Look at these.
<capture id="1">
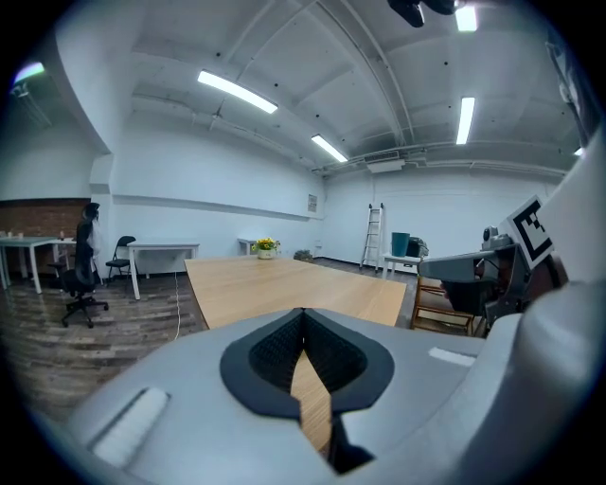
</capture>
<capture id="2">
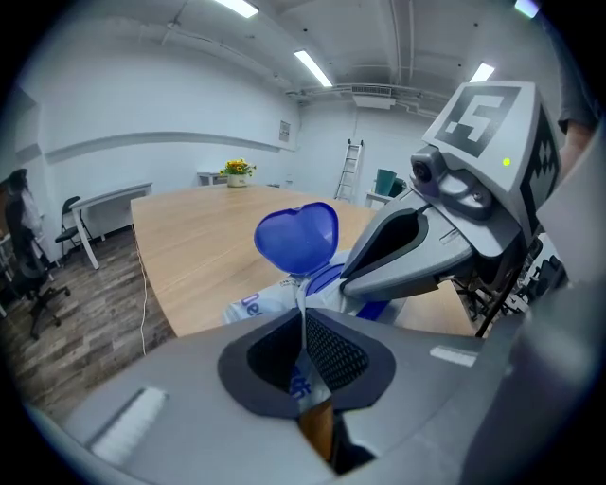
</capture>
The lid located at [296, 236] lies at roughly 0.5 feet from the camera.
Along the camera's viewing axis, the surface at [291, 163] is 13.9 feet out.
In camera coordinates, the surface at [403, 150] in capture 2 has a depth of 9.1 feet.
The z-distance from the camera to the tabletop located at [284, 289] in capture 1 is 1.9 feet.
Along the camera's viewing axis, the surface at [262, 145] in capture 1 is 10.3 feet out.
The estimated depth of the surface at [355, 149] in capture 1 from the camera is 11.6 feet.
